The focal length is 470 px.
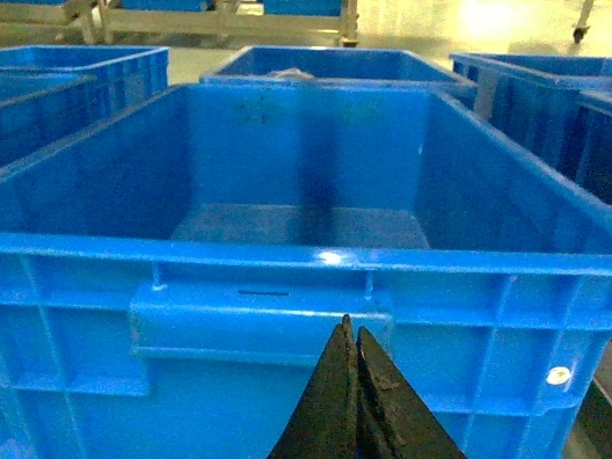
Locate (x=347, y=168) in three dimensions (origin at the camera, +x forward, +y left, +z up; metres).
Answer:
(0.592, -0.052, 0.077)

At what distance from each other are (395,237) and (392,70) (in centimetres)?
54.5

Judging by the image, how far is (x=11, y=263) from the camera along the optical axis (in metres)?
0.185

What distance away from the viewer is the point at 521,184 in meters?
0.295

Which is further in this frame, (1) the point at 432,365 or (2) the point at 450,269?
(1) the point at 432,365

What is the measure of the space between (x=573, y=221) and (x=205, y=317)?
0.605ft

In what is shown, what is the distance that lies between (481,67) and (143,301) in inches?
31.57

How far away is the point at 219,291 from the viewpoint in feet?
0.600

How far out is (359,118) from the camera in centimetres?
56.5

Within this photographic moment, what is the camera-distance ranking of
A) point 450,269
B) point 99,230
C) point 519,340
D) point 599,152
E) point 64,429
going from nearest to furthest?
1. point 450,269
2. point 519,340
3. point 64,429
4. point 99,230
5. point 599,152

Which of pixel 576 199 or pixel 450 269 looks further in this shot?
pixel 576 199

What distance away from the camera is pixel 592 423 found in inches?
12.38

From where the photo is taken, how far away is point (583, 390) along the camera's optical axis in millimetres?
213

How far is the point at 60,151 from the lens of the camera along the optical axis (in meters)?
0.300

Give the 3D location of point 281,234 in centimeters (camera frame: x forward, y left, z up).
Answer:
(55.1, 2.9, -0.6)

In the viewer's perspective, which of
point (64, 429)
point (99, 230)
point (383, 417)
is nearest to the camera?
point (383, 417)

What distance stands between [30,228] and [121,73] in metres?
0.558

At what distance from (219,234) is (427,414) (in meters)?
0.487

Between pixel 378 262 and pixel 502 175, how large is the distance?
0.193 meters

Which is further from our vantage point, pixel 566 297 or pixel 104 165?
pixel 104 165

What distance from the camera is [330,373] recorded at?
0.081 m

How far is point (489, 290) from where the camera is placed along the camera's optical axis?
18.3 cm

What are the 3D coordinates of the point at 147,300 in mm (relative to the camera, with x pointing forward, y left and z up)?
(179, 61, -28)
